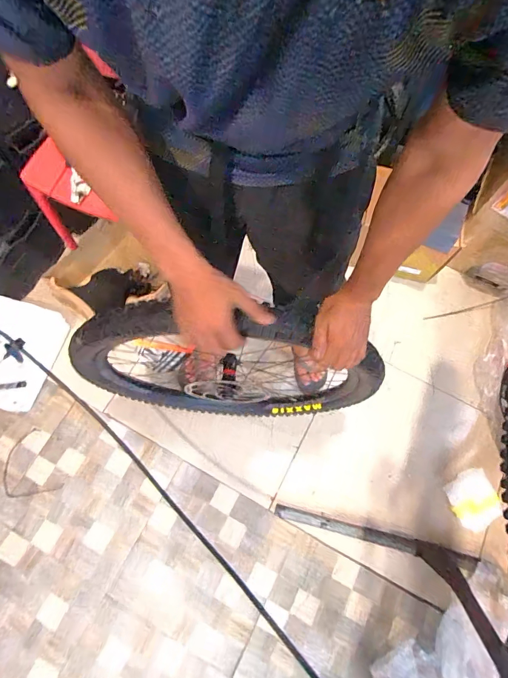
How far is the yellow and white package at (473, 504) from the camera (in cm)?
111.8
